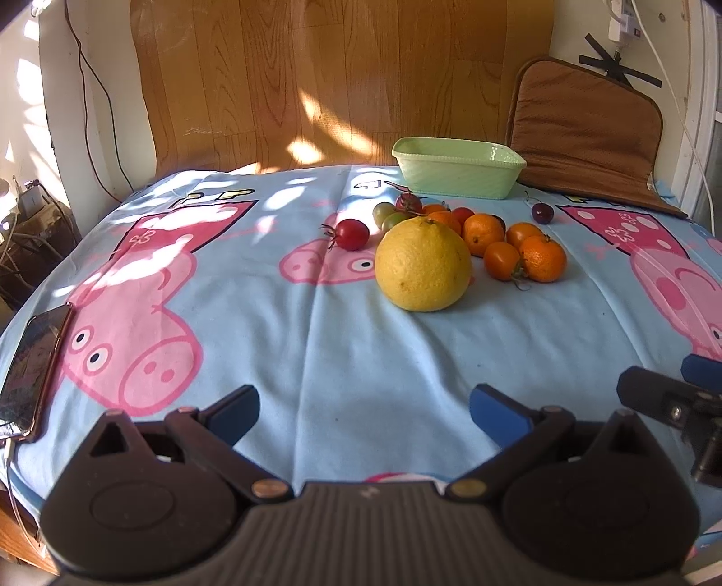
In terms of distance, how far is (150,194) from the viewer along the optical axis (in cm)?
48.3

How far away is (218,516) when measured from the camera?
0.047m

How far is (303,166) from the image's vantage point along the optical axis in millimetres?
551

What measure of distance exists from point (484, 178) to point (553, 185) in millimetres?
154

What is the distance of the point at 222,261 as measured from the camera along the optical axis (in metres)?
0.287

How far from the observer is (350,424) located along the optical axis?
16.8cm

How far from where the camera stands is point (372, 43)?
0.413 m

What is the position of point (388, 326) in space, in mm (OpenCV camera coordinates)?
(13, 10, 219)

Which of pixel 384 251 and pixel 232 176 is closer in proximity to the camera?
pixel 384 251

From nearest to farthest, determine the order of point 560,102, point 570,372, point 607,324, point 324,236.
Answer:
1. point 570,372
2. point 607,324
3. point 324,236
4. point 560,102

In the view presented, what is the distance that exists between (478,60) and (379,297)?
475 mm

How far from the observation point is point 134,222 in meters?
0.396

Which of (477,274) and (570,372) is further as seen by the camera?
(477,274)

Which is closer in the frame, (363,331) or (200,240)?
(363,331)

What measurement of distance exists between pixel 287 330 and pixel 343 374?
0.053 m

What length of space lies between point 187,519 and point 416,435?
5.24 inches

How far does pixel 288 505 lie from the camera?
51 millimetres

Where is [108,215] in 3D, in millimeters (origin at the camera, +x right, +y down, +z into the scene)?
(-432, -157, 417)

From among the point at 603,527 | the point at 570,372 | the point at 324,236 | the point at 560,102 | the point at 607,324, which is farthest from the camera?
the point at 560,102

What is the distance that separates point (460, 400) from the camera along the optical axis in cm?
17.4

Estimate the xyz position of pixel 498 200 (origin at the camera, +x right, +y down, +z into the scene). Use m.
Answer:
(0.163, -0.139, 0.388)

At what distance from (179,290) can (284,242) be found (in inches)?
4.26

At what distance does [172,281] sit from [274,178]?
0.290 m
